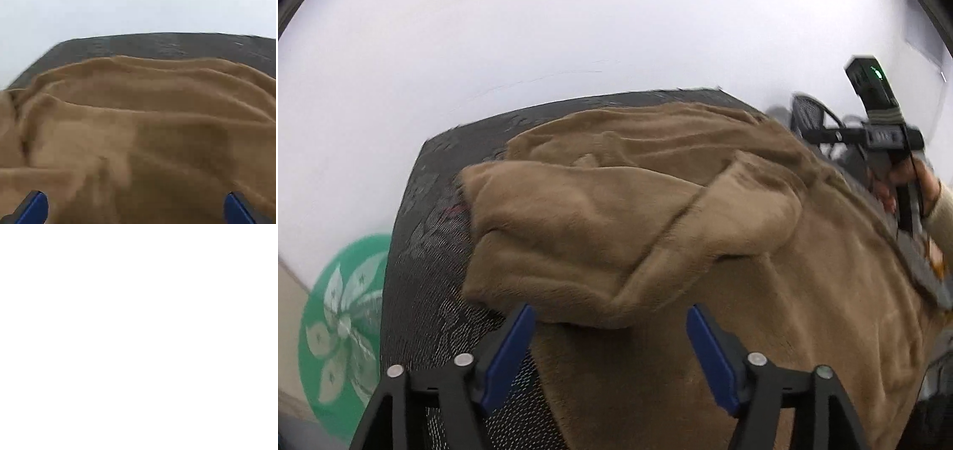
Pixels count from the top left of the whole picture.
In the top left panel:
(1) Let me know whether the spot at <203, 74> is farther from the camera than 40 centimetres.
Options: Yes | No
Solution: No
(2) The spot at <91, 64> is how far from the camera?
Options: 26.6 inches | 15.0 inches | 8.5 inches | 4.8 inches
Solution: 15.0 inches
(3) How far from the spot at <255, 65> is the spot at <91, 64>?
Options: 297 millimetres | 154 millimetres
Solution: 297 millimetres
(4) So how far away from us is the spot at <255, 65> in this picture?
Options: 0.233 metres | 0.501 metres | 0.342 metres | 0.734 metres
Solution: 0.342 metres
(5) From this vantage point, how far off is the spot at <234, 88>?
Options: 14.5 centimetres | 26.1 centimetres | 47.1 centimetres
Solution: 26.1 centimetres
